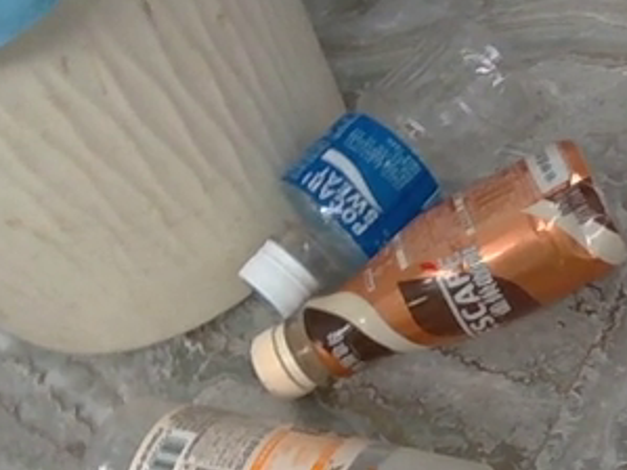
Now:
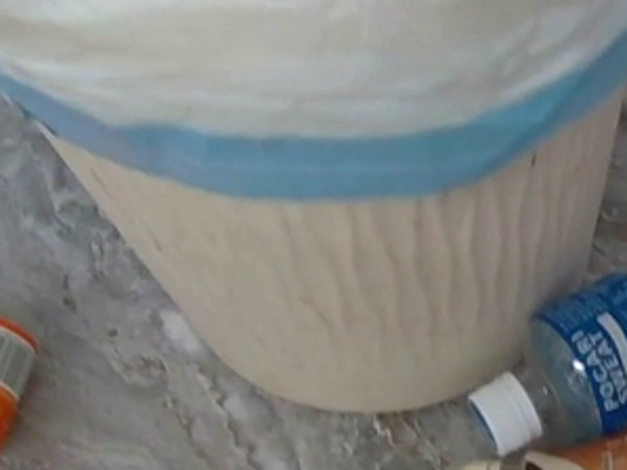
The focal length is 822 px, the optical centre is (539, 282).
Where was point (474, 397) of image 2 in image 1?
[243, 273]
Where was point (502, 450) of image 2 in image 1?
[284, 312]
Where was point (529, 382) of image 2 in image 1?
[291, 243]
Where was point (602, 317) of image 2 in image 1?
[327, 154]
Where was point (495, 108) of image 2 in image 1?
out of view
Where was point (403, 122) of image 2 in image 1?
out of view
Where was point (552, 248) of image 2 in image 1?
[250, 106]
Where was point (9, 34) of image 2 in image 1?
out of view
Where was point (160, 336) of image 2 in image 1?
out of view
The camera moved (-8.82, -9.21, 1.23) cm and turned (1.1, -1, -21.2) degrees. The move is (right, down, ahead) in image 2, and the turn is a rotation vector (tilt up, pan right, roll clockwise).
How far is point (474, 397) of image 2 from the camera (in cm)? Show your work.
Match in image 1: (243, 273)
Lens distortion: small
Corrected for the turn = (243, 273) rotated by (-1.1, 1, 21.2) degrees = (279, 185)
Parallax in y = 185 - 397 = -212 px
Pixels from centre = 185 - 282 = -97 px
Depth = (focal length * move down - pixels from centre * move ahead) / parallax = (822 * (-9.21) - (-97) * 1.23) / (-212) = (-7570.62 - (-119.31)) / (-212) = -7451.31 / (-212) = 35.1 cm
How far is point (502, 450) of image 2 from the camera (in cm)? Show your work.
Match in image 1: (284, 312)
Lens distortion: small
Corrected for the turn = (284, 312) rotated by (-1.1, 1, 21.2) degrees = (303, 236)
Parallax in y = 236 - 450 = -214 px
Pixels from centre = 236 - 282 = -46 px
Depth = (focal length * move down - pixels from centre * move ahead) / parallax = (822 * (-9.21) - (-46) * 1.23) / (-214) = (-7570.62 - (-56.58)) / (-214) = -7514.04 / (-214) = 35.1 cm
